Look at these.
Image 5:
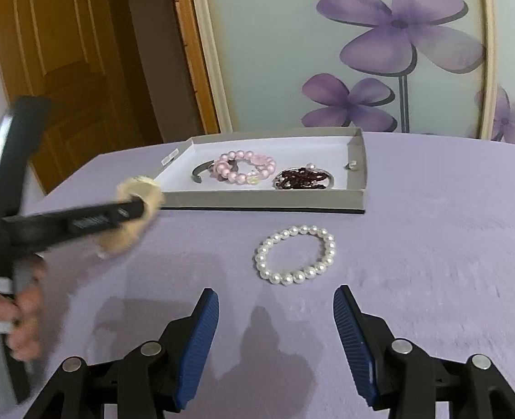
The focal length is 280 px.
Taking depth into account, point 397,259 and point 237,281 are 135 mm apart.
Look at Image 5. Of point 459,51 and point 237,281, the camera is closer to point 237,281.
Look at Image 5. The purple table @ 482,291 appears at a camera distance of 160 mm.
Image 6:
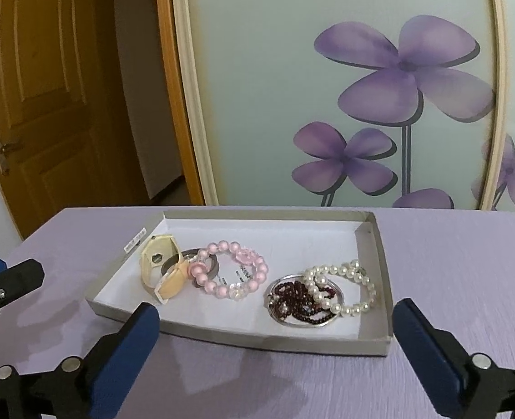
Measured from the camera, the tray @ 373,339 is 169 mm away.
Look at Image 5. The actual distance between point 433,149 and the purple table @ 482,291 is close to 271 mm.
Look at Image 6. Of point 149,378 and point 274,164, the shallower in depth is point 149,378.
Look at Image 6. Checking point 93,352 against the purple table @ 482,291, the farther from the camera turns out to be the purple table @ 482,291.
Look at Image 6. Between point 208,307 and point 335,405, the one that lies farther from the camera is point 208,307.
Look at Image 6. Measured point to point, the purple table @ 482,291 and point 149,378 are 324 mm apart.
